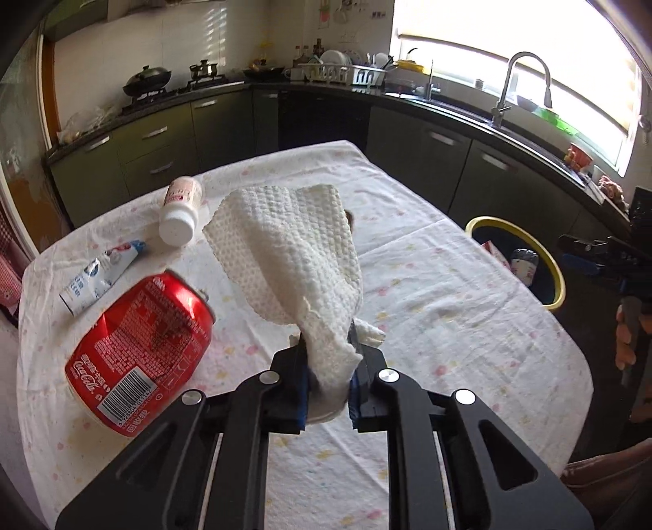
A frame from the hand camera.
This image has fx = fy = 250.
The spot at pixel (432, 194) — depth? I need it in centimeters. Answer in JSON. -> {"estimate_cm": 80.5}
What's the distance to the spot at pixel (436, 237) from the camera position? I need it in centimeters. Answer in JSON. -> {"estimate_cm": 27.8}
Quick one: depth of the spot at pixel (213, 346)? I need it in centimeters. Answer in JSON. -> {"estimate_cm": 17.0}
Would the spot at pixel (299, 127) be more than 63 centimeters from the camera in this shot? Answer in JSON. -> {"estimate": true}
